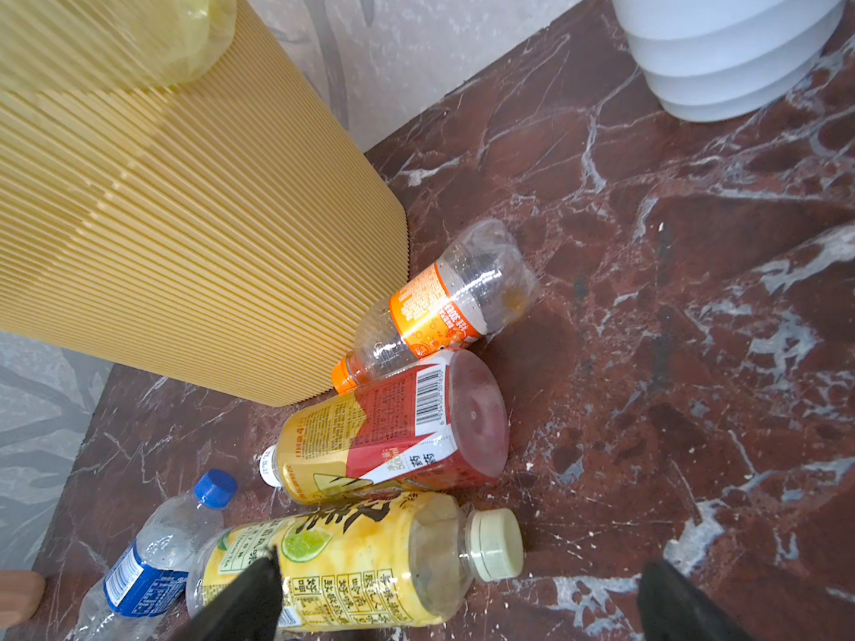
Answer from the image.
Panning which way, right or left, would be sensible if you want the blue-capped bottle at <126, 603> centred in the shot?
[A] left [B] right
A
Should someone behind the camera, looking the same way, grab the blue-capped bottle at <126, 603> with their left or right hand to avoid reaching across their body?
[A] right [B] left
B
A helper must lay a rope straight from the camera to one object. Which requires the shortest rope, the blue-capped bottle at <126, 603> or the yellow-labelled bottle at <380, 561>?
[A] the blue-capped bottle [B] the yellow-labelled bottle
B
